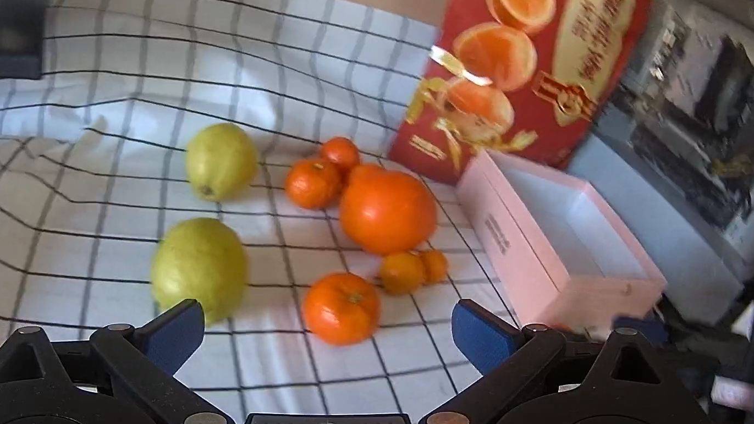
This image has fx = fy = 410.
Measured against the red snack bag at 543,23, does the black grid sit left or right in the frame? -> left
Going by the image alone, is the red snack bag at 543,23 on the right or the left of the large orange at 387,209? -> right
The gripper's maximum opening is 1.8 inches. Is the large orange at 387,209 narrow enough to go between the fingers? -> No
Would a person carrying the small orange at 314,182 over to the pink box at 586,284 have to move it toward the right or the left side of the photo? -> right
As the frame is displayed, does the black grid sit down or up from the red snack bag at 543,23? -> down
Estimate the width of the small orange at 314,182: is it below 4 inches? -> Yes
